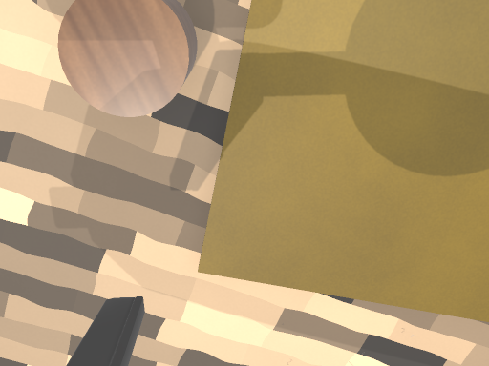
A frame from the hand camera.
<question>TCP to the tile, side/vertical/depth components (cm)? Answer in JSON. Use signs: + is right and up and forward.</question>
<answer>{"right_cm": 1.1, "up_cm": 2.2, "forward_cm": 3.9}</answer>
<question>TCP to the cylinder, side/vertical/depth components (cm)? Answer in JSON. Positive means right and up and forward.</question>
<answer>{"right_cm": -4.9, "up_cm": 5.2, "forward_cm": 1.9}</answer>
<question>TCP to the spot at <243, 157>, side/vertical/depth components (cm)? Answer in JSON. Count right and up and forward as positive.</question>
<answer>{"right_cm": -2.3, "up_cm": 2.1, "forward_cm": 3.8}</answer>
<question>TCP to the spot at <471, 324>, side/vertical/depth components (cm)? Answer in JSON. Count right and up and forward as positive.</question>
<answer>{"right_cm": 5.5, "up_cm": -4.0, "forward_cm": 4.2}</answer>
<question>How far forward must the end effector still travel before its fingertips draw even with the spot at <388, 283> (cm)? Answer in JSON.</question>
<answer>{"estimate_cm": 3.9}</answer>
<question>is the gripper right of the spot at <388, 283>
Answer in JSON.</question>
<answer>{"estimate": false}</answer>
